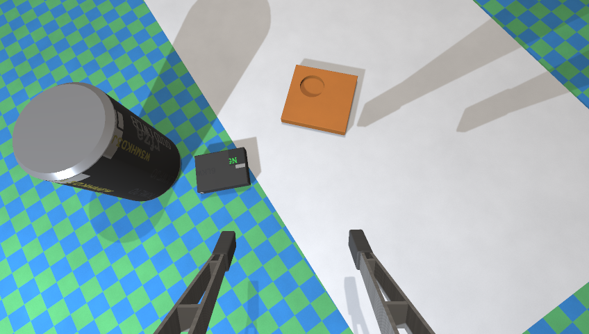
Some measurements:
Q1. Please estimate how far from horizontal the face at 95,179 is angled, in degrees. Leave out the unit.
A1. 90

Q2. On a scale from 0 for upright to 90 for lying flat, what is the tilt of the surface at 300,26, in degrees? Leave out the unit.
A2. 90

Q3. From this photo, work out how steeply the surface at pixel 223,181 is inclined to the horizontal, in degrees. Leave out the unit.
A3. 0

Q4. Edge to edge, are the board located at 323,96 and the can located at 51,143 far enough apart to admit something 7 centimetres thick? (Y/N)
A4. Y

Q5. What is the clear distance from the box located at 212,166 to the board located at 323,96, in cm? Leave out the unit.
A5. 5

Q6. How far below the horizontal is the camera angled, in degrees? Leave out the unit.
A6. 75

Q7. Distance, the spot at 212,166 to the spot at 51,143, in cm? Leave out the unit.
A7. 12

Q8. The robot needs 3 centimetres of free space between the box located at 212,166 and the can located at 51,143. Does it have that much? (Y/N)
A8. N

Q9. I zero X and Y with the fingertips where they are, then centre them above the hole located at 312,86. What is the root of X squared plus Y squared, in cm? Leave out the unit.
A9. 16

